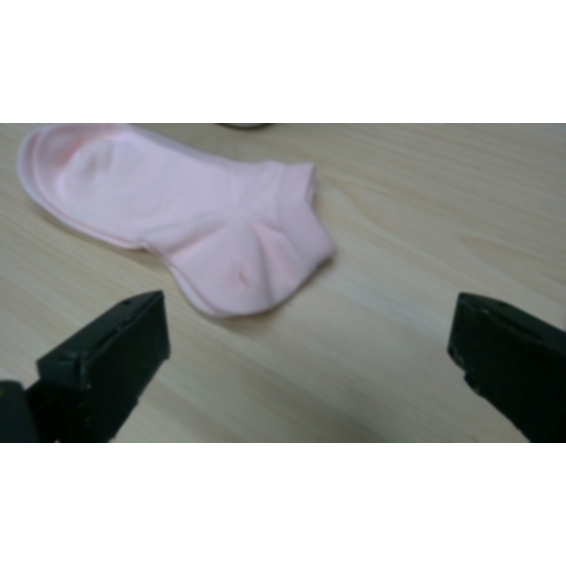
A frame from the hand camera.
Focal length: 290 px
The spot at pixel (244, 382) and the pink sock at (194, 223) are 10 cm apart.
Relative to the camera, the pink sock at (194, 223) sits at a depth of 17 cm.
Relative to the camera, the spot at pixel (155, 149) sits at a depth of 20 cm.
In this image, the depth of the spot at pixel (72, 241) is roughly 17 cm.
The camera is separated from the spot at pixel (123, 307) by 7 cm.
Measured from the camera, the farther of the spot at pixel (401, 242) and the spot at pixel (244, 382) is the spot at pixel (401, 242).
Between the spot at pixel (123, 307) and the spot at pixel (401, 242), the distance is 14 cm.
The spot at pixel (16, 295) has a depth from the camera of 16 cm.
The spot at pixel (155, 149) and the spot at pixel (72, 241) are 8 cm apart.
